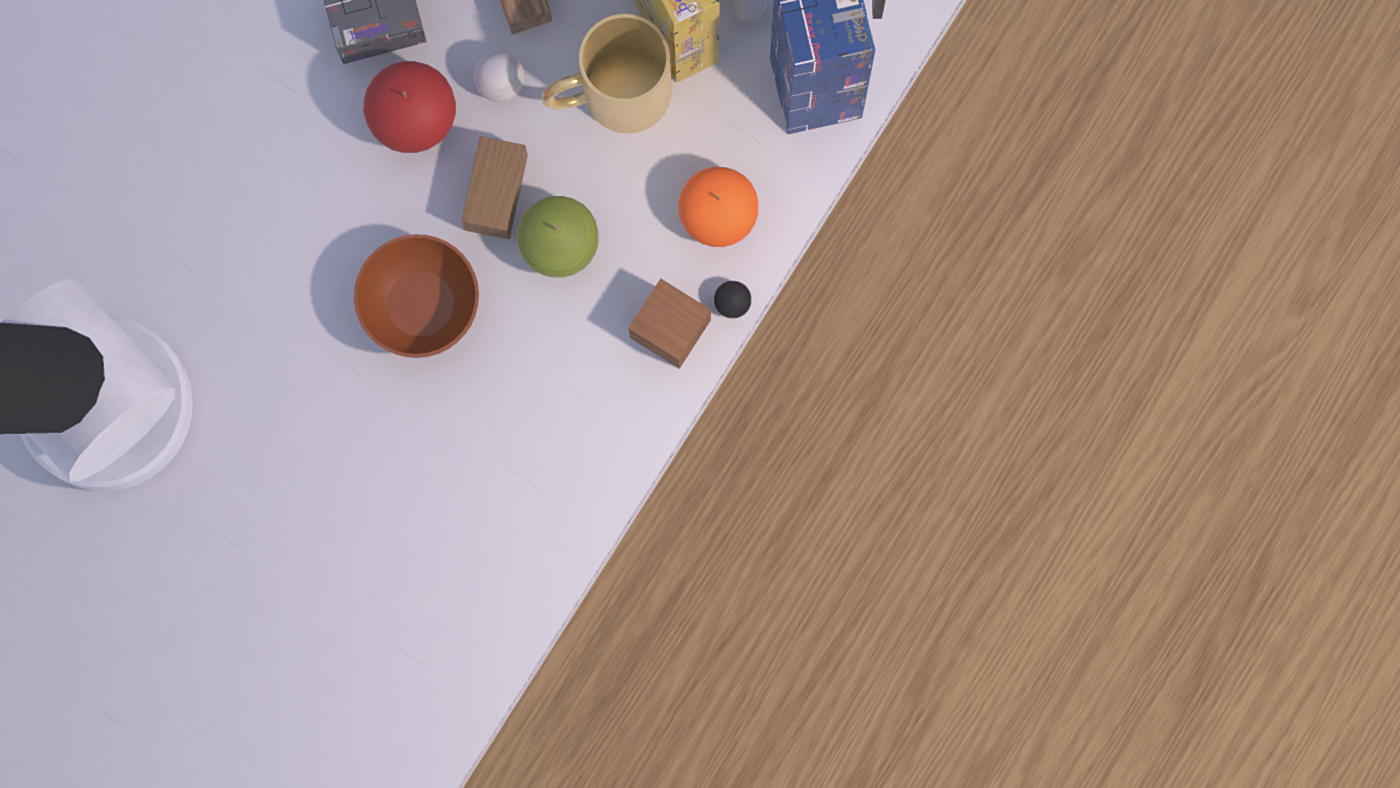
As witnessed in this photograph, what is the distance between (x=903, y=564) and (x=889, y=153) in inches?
17.49

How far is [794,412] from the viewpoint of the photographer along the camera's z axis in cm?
329.7

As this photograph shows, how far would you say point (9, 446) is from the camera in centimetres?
259.9

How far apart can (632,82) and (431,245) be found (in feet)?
0.73

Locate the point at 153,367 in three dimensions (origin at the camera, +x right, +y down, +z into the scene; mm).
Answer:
(-434, -21, 2460)

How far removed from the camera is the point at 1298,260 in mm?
3319

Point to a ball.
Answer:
(499, 76)

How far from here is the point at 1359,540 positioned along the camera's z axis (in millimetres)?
3273

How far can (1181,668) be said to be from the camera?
3.25 meters

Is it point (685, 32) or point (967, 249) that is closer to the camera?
point (685, 32)

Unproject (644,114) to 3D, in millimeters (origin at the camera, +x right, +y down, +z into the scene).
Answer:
(-46, -233, 2585)

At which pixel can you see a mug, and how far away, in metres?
(620, 75), 2.641 metres

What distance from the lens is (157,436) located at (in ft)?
8.41

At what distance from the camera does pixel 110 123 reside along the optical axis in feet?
8.66

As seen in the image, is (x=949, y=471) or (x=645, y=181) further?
(x=949, y=471)

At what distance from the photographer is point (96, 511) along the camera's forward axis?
2.59 m

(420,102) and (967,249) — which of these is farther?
(967,249)

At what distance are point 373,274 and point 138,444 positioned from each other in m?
0.24

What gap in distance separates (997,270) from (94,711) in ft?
3.88
